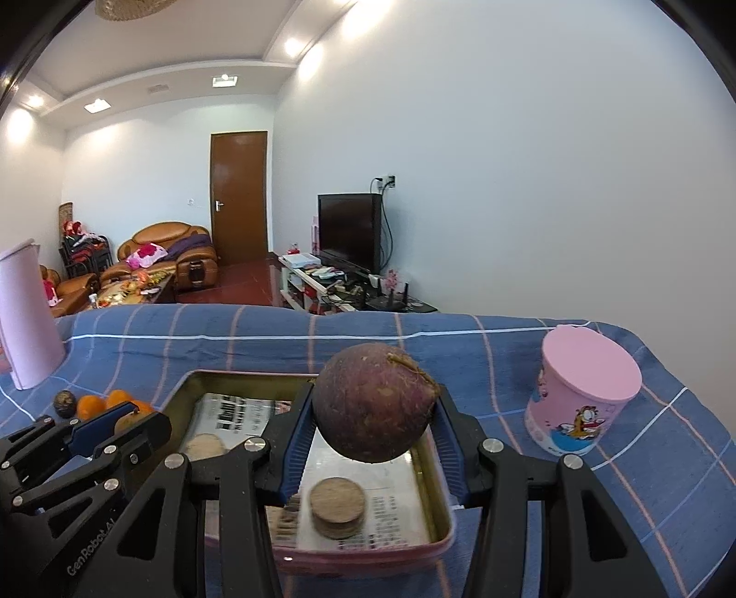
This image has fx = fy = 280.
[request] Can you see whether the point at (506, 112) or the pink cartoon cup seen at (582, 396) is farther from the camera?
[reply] The point at (506, 112)
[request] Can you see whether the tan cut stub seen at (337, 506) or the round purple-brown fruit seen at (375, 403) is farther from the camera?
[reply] The tan cut stub
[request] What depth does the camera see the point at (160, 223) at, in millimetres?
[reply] 2913 mm
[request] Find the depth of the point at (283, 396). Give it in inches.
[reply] 9.4 in
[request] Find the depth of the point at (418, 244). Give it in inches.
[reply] 55.1 in
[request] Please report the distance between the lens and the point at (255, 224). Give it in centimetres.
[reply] 388.6 cm
